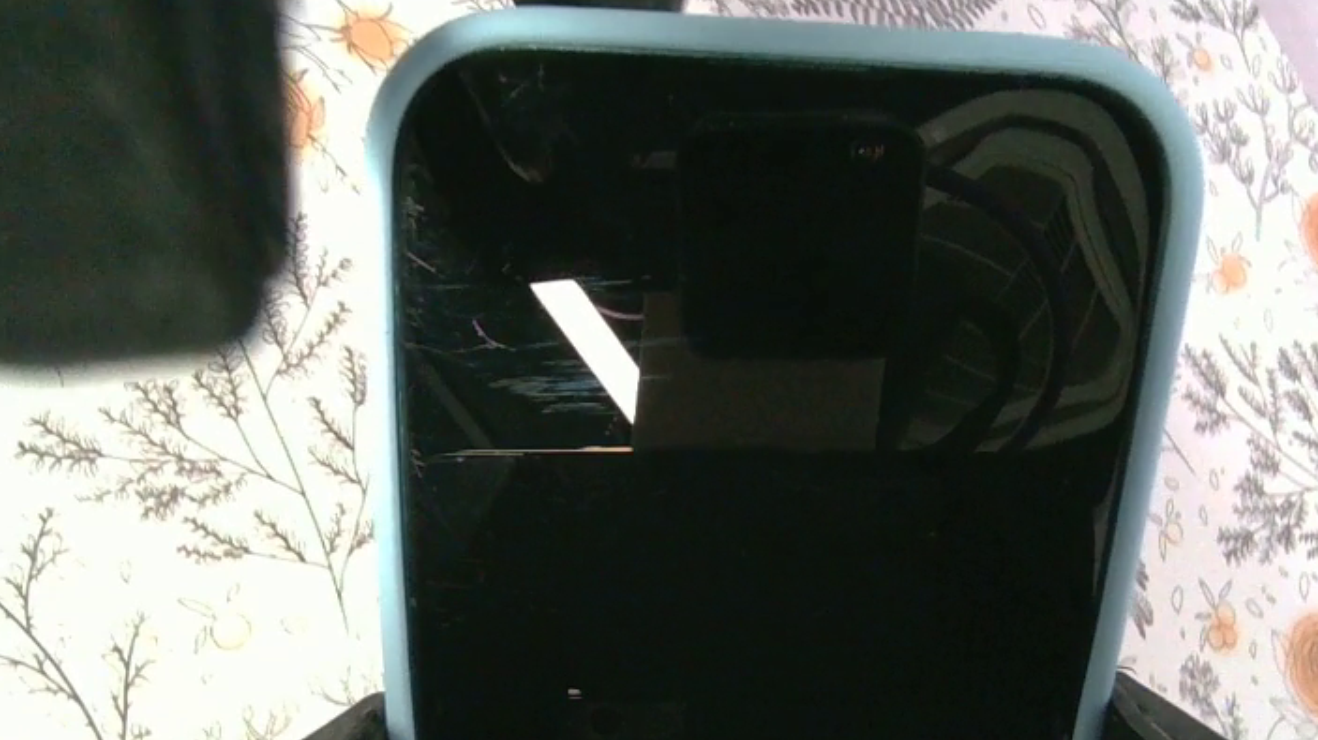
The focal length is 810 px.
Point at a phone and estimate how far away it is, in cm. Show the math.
Location: (797, 182)
Endpoints: (800, 115), (800, 358)
Apparent size = 358 - 115 = 243 px
Actual size ≈ 2.1 cm
Distance = focal length * actual size / apparent size = 810 * 2.1 / 243 = 7.0 cm
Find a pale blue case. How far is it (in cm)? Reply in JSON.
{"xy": [522, 29], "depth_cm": 6.7}
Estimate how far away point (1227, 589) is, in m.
0.29
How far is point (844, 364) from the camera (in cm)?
7.5
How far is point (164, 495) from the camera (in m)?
0.20
